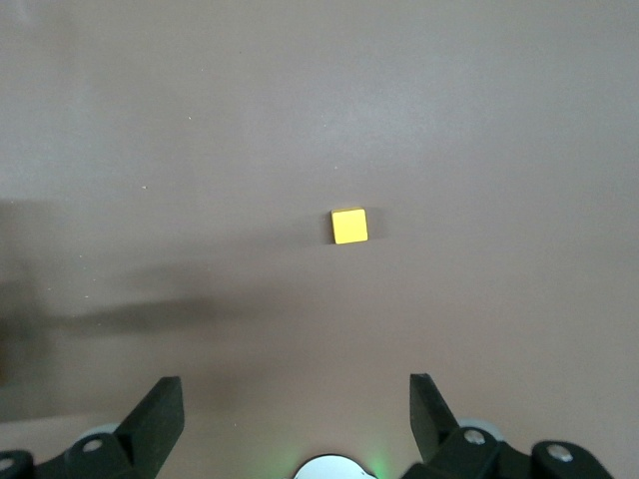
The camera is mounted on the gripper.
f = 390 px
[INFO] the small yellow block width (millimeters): 50
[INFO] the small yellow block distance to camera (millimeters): 611
